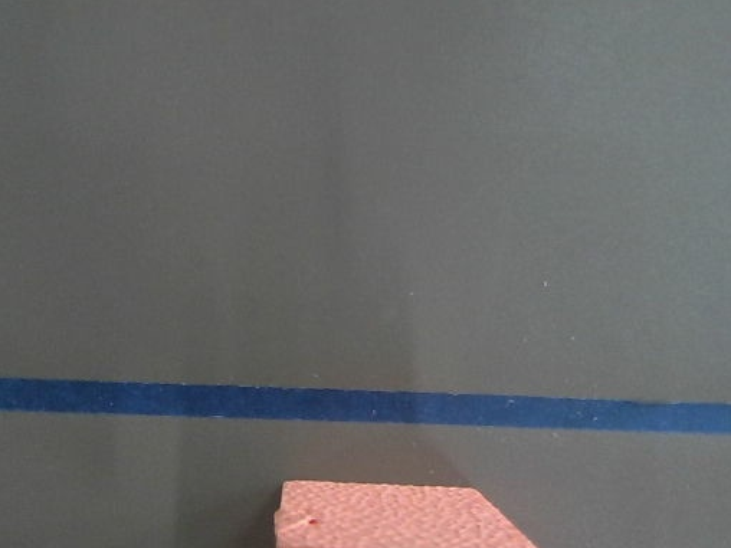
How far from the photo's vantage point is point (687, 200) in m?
0.225

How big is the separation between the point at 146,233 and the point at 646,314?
16.2cm

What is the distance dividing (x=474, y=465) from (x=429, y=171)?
94mm

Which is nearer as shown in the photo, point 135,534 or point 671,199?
point 135,534

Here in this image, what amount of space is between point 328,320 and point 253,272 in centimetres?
2.8

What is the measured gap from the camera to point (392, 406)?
20.9cm

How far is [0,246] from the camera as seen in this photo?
203mm

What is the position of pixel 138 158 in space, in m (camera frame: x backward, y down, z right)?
(-0.209, -0.037, -0.072)

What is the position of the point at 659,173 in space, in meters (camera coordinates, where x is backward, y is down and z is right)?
(-0.225, -0.034, 0.098)

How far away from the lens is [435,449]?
0.687 ft

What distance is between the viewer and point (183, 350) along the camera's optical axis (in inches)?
8.06

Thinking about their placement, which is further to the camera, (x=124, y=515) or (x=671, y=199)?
(x=671, y=199)

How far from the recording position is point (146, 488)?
0.201 m

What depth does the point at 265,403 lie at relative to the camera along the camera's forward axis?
0.673 ft

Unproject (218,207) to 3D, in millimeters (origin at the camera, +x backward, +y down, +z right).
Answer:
(-210, -21, -47)

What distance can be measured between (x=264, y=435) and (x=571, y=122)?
0.467 feet

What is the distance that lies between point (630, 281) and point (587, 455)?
58mm

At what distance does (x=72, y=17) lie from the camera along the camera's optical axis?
21.2 cm

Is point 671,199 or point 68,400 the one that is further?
point 671,199

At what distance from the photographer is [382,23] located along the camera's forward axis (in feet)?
0.726

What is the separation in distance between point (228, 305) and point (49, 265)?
0.056 metres
